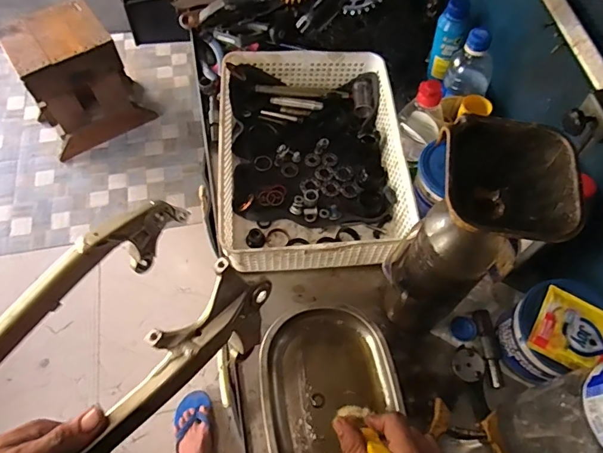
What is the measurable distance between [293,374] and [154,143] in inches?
55.21

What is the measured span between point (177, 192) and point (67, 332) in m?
0.573

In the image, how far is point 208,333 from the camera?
0.371 m

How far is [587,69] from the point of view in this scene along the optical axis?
1.499 feet

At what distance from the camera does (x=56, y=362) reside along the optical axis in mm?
1378

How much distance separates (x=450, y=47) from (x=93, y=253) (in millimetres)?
565

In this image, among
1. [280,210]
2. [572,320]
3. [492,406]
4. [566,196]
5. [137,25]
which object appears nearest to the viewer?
[566,196]

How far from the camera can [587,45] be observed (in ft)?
1.506

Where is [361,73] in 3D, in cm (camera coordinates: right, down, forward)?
(9.5, -24.2, 72.5)

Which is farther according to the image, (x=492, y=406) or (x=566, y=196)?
(x=492, y=406)

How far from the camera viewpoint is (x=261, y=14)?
31.47 inches

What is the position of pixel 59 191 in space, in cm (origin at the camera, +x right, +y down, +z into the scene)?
(-87.1, -12.6, 166.0)

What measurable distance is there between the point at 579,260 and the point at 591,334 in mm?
97

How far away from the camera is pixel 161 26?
1124 millimetres

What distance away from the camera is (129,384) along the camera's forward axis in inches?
53.15

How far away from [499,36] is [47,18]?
1412mm

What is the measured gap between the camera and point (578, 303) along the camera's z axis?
50.2 cm

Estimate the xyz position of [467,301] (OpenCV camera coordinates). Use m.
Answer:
(0.217, 0.098, 0.603)

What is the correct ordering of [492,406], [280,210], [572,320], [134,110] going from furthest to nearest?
[134,110]
[280,210]
[492,406]
[572,320]

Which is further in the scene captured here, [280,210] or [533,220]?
[280,210]

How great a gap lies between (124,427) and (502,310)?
469 millimetres

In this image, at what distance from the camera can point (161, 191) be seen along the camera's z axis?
1.646 meters

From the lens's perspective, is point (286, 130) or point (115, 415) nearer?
point (115, 415)
